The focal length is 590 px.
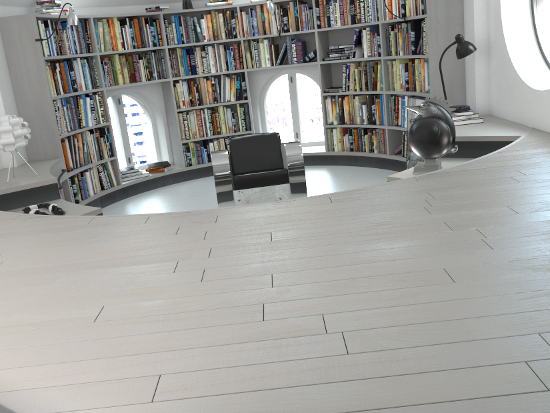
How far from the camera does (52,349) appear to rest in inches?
73.5

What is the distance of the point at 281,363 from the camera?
1.63m

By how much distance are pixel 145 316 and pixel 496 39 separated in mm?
4349

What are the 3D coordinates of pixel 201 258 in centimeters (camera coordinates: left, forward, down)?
(31, 253, 22)

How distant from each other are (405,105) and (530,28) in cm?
163

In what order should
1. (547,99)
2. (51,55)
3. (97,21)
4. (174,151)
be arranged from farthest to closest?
(174,151), (97,21), (51,55), (547,99)

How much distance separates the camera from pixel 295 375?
1567 millimetres

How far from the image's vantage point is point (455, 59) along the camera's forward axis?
5.64 m

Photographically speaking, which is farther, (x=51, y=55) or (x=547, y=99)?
(x=51, y=55)

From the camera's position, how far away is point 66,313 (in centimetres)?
213

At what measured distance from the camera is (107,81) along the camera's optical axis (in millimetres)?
6617

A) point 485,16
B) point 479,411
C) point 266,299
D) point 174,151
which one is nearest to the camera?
point 479,411

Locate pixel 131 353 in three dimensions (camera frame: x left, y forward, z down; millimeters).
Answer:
(433, 1784, 442)

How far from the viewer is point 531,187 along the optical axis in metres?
3.02

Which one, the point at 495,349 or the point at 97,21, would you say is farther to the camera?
the point at 97,21

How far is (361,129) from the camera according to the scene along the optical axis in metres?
7.08

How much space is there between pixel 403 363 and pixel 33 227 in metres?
2.48

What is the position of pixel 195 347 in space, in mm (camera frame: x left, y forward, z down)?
(240, 1777, 423)

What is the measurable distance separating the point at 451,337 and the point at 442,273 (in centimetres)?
46

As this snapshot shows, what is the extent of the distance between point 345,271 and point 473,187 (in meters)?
1.27

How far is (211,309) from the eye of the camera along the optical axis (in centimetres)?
202

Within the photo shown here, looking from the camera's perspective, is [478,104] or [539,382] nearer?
[539,382]

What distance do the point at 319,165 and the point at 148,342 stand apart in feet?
19.0
